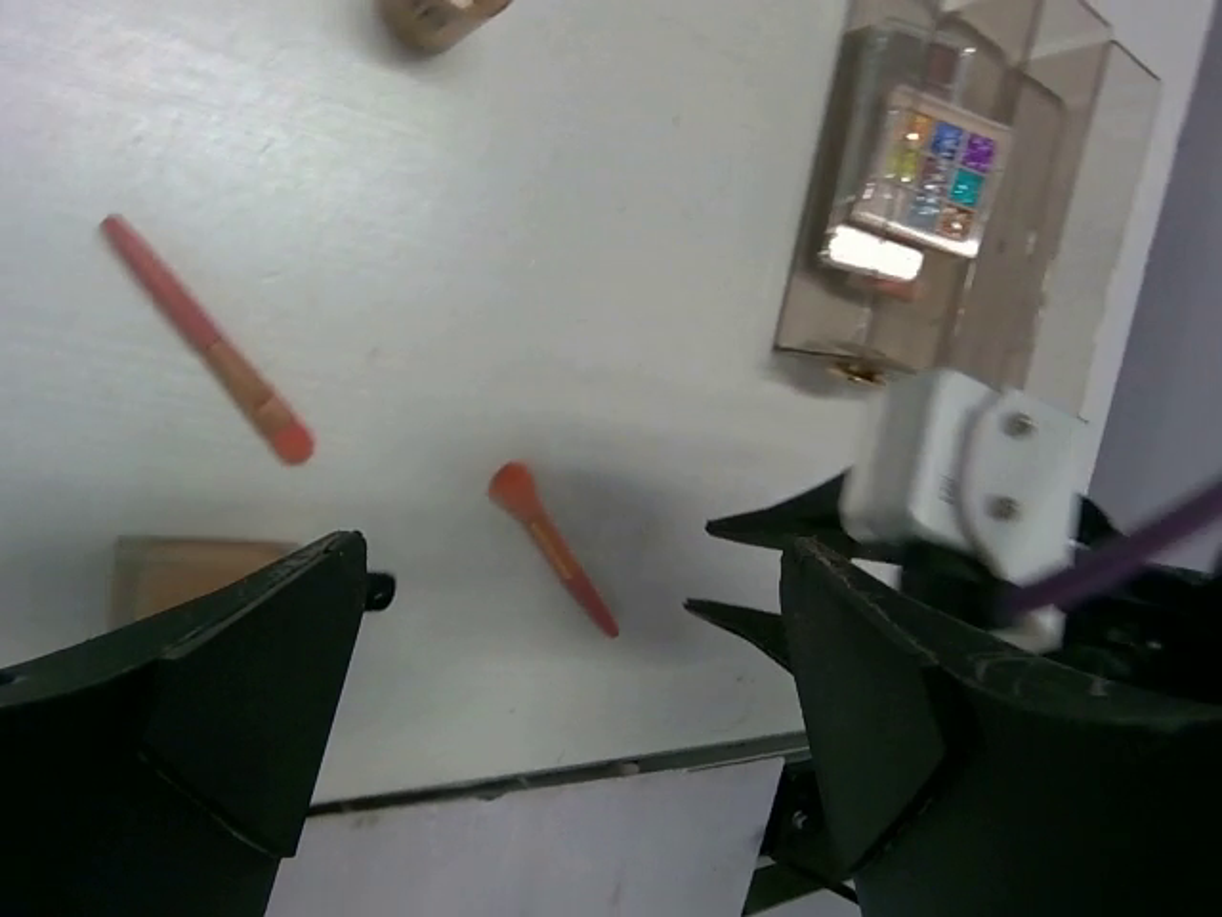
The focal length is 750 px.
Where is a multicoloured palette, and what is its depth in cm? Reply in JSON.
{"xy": [930, 190], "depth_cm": 39.7}
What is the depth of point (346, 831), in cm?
34.3
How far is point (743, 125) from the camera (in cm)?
38.5
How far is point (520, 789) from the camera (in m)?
0.391
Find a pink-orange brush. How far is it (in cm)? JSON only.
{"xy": [256, 400], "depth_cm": 28.5}
